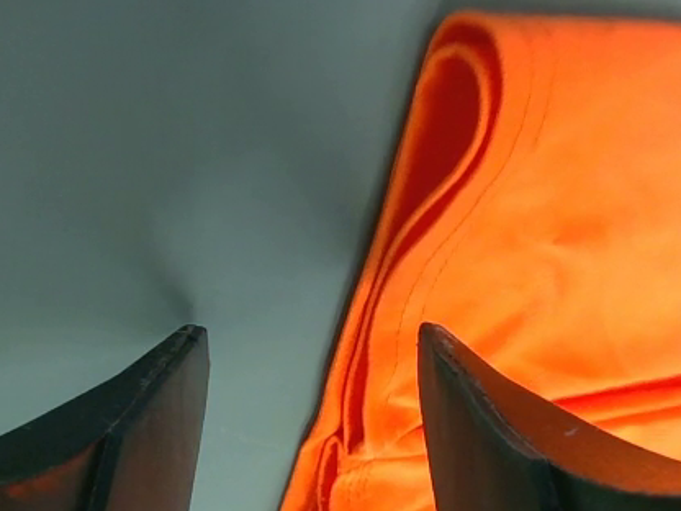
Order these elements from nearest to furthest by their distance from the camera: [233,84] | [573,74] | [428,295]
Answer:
[233,84] → [573,74] → [428,295]

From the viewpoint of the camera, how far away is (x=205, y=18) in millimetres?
115

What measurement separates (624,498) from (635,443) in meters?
0.24

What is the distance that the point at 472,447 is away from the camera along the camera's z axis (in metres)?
0.10

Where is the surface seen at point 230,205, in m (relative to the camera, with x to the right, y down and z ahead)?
(-0.024, -0.011, 0.139)

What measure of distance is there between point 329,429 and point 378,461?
2.1 cm

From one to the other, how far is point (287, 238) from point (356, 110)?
0.03m

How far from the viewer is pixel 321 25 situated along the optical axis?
125 mm

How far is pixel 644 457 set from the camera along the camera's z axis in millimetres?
76

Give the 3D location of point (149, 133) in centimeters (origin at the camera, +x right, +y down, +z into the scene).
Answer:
(-3.7, -2.4, 12.3)

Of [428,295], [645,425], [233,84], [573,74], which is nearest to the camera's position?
[233,84]

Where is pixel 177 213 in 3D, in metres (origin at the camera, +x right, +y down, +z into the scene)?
(-0.035, -0.009, 0.135)

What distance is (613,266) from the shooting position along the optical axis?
0.20m

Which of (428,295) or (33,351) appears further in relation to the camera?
(428,295)

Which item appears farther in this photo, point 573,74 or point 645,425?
point 645,425

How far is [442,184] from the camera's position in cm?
14.9

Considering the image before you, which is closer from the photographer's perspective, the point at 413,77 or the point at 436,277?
the point at 413,77

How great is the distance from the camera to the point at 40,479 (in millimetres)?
60

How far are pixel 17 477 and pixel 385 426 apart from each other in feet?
0.45

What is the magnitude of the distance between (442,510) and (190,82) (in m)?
0.09

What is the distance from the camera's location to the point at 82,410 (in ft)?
0.30

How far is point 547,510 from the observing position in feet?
0.22

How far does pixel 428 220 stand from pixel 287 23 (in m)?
0.06
